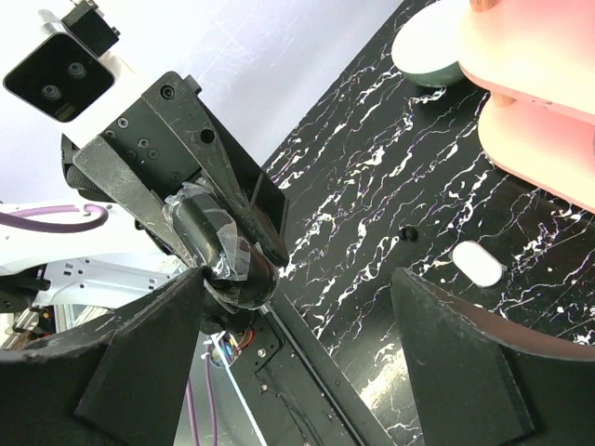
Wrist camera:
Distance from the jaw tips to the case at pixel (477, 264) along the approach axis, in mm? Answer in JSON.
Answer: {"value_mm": 181}
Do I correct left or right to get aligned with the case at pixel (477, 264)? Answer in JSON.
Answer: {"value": "right"}
